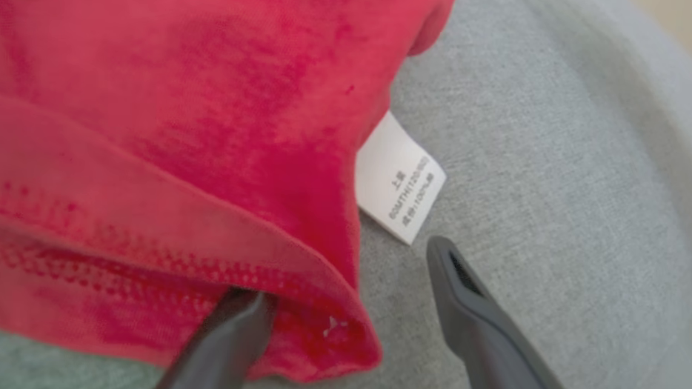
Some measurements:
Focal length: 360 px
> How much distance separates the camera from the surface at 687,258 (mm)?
Approximately 169 millimeters.
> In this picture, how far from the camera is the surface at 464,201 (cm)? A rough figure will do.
12 centimeters from the camera.
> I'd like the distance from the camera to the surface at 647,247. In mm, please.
It's 156 millimeters away.
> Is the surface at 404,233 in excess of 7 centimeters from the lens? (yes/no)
yes
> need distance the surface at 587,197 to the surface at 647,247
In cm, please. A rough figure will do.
4 centimeters
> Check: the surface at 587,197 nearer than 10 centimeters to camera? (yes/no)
no
